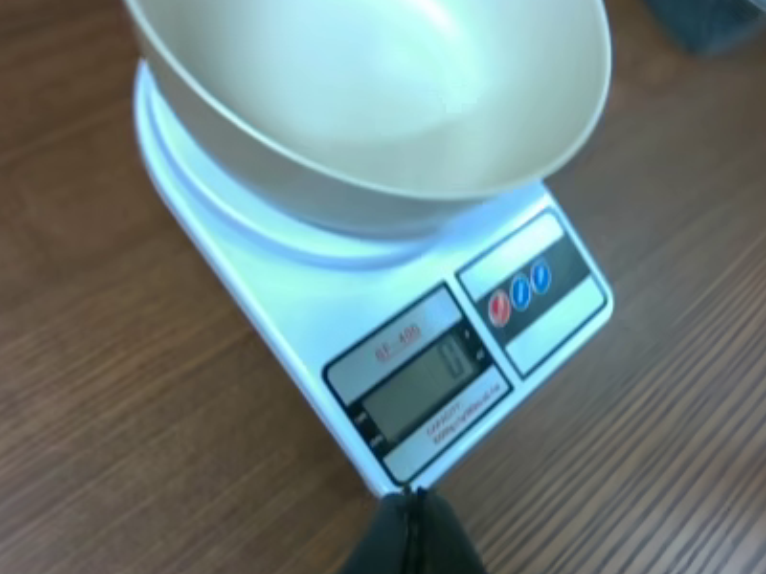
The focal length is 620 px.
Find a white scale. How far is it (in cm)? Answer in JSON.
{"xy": [418, 330], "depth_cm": 25.3}
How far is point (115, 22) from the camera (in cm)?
26.8
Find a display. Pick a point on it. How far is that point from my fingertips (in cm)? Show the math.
Where the fingertips would meet: at (416, 526), depth ≈ 9.5 cm
Display: at (441, 370), depth ≈ 25.4 cm
Forward = object depth − fingertip depth = 25.4 − 9.5 = 15.9 cm
Right of the fingertips ≈ 0.9 cm
Down from the fingertips ≈ -0.8 cm
Total distance = √(forward² + right² + down²) = √(15.9² + 0.9² + (-0.8)²) = 15.9 cm
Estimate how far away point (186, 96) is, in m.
0.165
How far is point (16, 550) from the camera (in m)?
0.199
